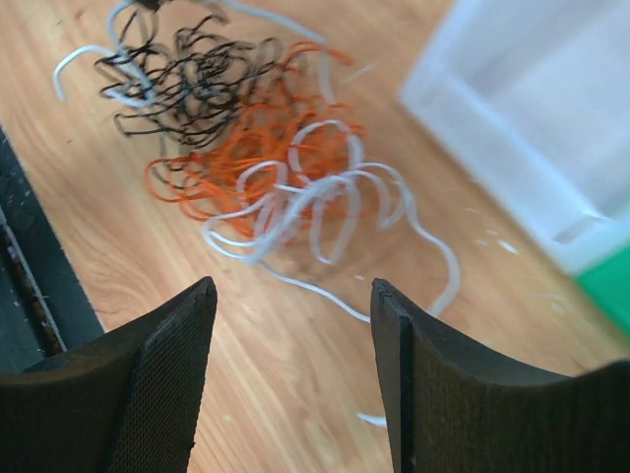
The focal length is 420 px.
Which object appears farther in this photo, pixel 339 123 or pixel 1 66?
pixel 1 66

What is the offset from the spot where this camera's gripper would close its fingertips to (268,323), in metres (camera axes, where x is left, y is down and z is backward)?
(0.018, 0.029, -0.082)

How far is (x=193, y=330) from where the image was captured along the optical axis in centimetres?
11.7

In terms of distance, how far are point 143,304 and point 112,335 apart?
0.16m

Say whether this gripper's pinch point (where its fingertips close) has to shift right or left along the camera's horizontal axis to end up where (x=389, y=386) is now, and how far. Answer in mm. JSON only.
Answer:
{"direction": "right", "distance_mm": 27}

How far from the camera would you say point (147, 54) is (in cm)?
27.6

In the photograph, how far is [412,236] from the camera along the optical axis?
0.753 feet

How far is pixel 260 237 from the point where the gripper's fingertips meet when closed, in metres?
0.10

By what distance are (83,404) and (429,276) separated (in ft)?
0.62

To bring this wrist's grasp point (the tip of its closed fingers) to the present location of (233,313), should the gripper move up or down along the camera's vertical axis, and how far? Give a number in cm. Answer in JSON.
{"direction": "down", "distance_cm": 2.4}

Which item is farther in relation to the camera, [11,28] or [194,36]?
[11,28]

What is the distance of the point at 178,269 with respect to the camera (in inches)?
9.70

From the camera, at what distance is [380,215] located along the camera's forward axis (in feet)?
0.77

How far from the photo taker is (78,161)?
0.895 feet

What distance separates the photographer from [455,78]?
0.20 m

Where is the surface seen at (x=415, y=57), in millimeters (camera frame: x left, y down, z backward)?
(-60, -107, -251)

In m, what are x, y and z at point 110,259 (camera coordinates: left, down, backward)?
(0.124, 0.014, -0.254)

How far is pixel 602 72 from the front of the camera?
231 millimetres

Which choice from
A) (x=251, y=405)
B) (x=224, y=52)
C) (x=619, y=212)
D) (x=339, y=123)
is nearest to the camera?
(x=619, y=212)

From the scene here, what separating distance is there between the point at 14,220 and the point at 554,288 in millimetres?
343

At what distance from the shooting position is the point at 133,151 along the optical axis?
268 mm

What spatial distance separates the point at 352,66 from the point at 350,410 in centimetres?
19.6

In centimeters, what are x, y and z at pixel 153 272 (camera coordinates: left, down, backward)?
(9.6, 2.1, -24.8)

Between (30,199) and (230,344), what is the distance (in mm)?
186

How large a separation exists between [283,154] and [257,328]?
10.0 cm

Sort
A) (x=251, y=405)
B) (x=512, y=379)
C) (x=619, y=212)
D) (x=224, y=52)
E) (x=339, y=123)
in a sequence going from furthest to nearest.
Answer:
(x=224, y=52)
(x=339, y=123)
(x=251, y=405)
(x=619, y=212)
(x=512, y=379)

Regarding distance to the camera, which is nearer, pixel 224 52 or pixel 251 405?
pixel 251 405
